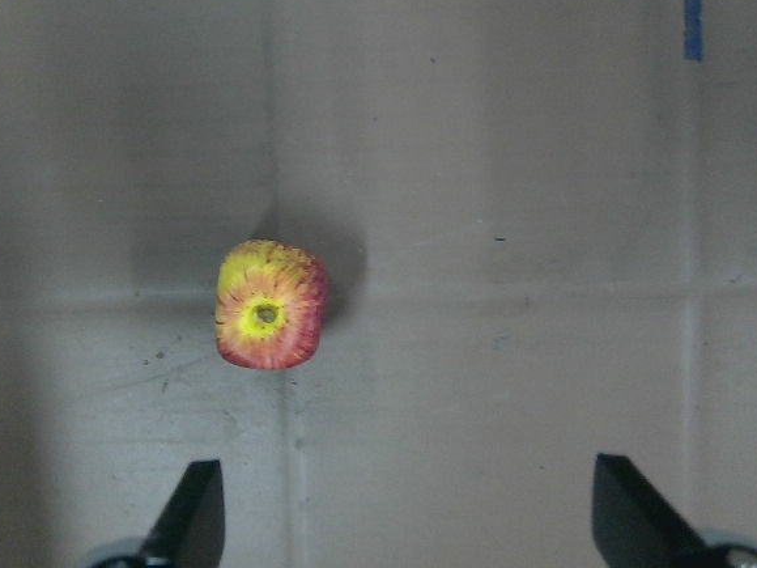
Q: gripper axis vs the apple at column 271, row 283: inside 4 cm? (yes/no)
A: No.
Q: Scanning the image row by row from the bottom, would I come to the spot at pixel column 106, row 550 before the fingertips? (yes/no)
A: Yes.
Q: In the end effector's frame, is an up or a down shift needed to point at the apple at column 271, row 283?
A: Up.
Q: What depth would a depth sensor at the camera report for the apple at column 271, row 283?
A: 30.4 cm.
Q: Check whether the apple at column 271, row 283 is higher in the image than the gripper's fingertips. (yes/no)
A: Yes.
